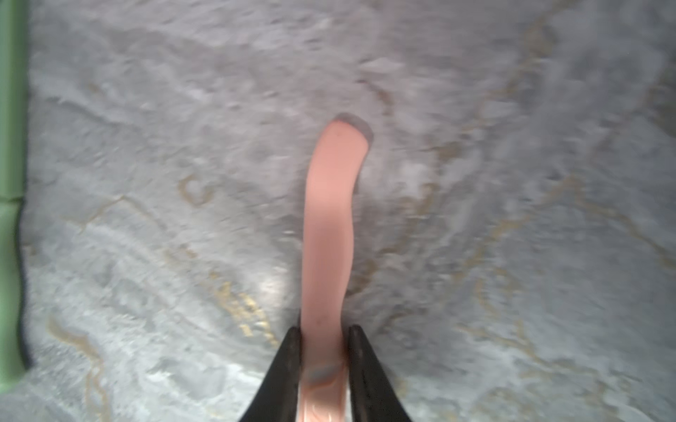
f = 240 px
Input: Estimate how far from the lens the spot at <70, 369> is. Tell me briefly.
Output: It's roughly 106 millimeters from the lens.
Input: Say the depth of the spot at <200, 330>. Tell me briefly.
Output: Roughly 99 millimeters.
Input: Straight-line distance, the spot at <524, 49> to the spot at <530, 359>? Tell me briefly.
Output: Roughly 105 millimeters in a straight line.
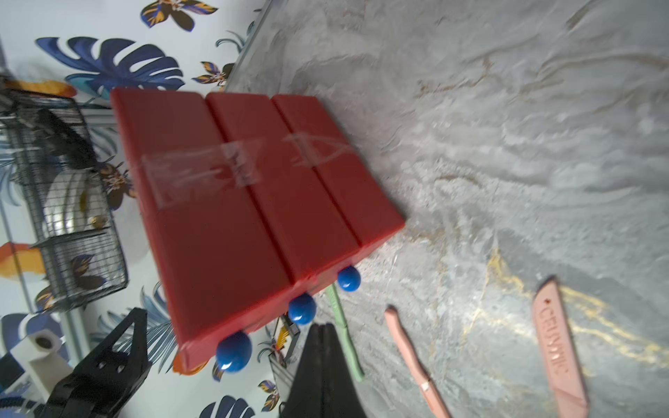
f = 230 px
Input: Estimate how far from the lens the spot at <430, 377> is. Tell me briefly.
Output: It's roughly 281 millimeters from the lens.
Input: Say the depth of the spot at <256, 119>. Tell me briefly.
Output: Roughly 241 millimeters.
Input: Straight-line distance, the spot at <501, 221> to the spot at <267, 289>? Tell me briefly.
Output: Roughly 193 millimeters in a straight line.
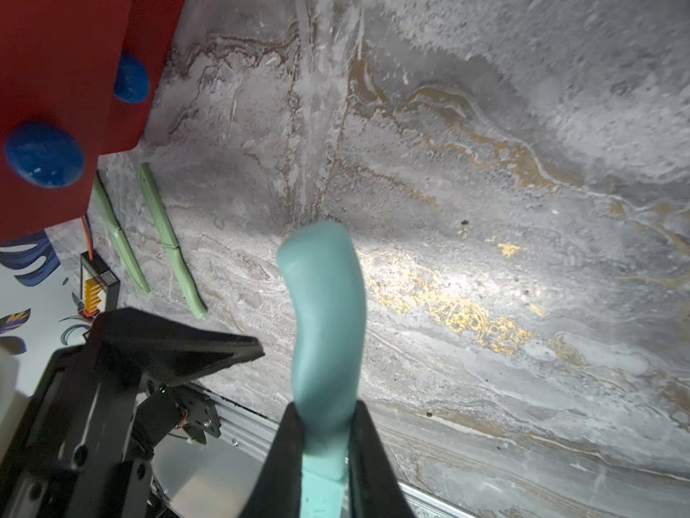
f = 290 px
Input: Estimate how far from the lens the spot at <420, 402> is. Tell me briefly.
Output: It's roughly 246 millimeters from the lens.
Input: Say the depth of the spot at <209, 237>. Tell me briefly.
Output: Roughly 285 millimeters.
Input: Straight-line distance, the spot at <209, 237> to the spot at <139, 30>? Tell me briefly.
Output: Roughly 159 millimeters in a straight line.
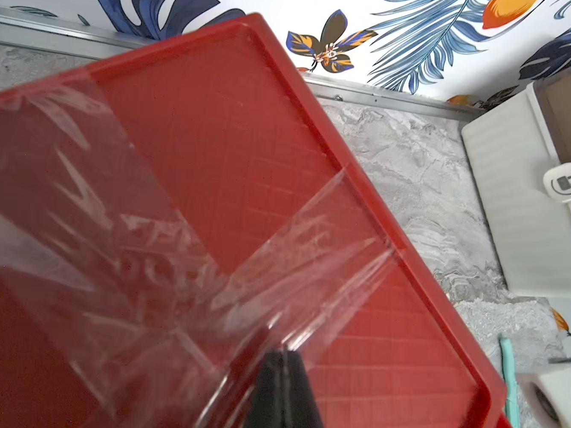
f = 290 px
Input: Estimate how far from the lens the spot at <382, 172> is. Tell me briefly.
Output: It's roughly 442 millimeters from the lens.
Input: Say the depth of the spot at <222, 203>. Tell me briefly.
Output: Roughly 110 millimeters.
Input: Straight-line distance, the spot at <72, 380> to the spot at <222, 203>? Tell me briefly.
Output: Roughly 67 millimeters in a straight line.
